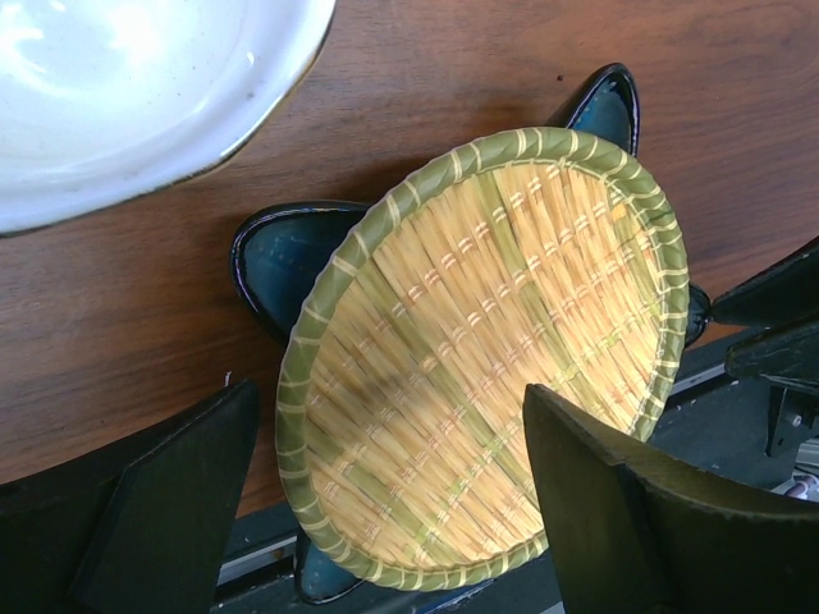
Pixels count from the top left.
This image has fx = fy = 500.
how far from the dark teal star-shaped plate at column 277, row 255 are the gripper tips right now
(A) 0.7 inches
(B) 2.1 inches
(C) 1.2 inches
B
